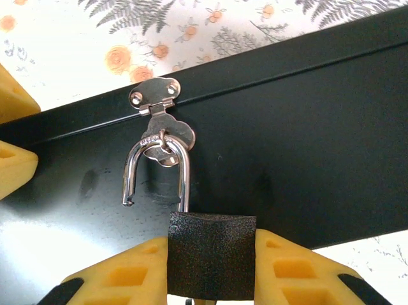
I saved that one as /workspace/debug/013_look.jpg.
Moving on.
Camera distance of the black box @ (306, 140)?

Maybe 4.6 inches.

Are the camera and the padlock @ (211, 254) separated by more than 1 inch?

Yep.

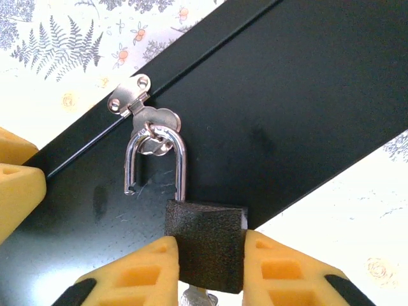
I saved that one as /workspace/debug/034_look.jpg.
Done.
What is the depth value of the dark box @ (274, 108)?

I'd estimate 4.1 inches.

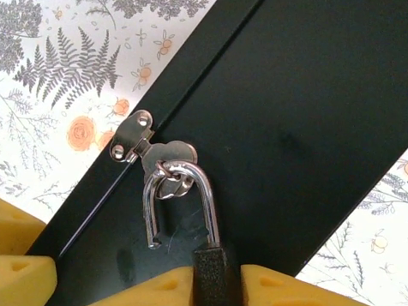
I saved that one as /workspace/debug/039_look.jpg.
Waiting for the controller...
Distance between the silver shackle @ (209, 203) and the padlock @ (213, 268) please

About 0.9 inches apart.

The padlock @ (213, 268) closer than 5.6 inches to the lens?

Yep.

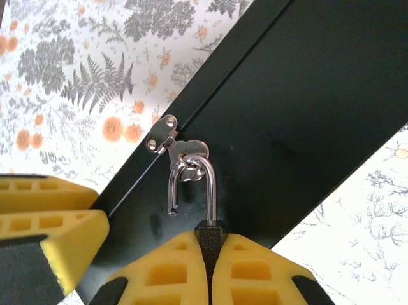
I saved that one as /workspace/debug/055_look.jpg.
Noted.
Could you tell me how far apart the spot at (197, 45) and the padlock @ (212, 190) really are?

Looks like 11.1 inches.

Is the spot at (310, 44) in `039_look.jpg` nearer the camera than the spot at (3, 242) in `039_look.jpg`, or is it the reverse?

I'd say the spot at (310, 44) in `039_look.jpg`.

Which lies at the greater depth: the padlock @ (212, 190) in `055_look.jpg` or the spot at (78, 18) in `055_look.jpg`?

The spot at (78, 18) in `055_look.jpg` lies farther out.

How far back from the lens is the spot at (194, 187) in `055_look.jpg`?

It's about 4.8 inches away.

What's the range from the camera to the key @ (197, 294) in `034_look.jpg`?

About 3.4 inches from the camera.

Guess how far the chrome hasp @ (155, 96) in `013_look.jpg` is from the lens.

Roughly 4.7 inches from the viewpoint.

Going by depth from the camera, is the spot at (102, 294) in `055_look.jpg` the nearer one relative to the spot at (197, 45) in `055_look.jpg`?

Yep.

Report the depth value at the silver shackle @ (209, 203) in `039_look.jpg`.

4.0 inches from the camera.

